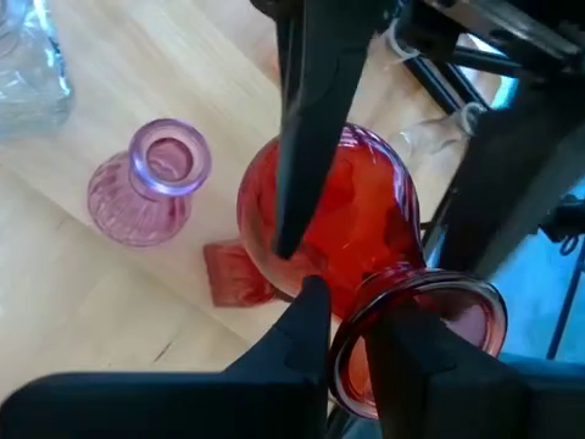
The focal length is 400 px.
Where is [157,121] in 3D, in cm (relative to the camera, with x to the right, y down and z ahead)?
(-5.8, -4.2, 17.1)

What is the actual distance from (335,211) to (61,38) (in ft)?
0.91

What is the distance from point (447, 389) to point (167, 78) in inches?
12.82

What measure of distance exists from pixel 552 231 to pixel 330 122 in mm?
822

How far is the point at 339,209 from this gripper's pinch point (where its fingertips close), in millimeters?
26

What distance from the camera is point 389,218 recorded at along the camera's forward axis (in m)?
0.12

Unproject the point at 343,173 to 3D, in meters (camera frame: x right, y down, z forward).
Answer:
(0.016, -0.014, 0.122)

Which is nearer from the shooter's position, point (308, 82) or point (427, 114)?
point (308, 82)

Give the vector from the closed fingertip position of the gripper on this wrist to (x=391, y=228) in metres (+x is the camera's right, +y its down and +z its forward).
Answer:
(0.016, -0.017, 0.008)

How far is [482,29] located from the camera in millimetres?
111

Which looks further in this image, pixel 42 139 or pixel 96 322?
pixel 96 322

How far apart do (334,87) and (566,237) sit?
2.736 feet

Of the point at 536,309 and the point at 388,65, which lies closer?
the point at 388,65

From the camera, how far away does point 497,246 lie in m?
0.13

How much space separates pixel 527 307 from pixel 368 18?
2.33 metres

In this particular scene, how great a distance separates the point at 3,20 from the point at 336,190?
6.34 inches

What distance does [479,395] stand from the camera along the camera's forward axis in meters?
0.04

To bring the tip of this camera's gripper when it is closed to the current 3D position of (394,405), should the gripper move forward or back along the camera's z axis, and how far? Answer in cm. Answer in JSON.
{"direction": "back", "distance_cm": 3.7}

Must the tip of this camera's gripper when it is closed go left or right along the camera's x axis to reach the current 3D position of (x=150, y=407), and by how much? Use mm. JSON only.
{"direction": "left", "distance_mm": 27}

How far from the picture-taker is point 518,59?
118 millimetres

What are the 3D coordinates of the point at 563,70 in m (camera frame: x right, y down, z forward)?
(0.083, -0.046, 0.117)

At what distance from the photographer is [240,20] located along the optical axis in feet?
1.69

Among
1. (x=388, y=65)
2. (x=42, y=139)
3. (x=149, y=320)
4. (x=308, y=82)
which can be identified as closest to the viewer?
(x=308, y=82)

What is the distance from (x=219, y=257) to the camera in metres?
0.31

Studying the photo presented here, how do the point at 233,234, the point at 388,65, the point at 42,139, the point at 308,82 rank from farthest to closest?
the point at 388,65
the point at 233,234
the point at 42,139
the point at 308,82

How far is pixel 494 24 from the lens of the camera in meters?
0.11

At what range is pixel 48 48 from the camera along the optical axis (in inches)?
7.71
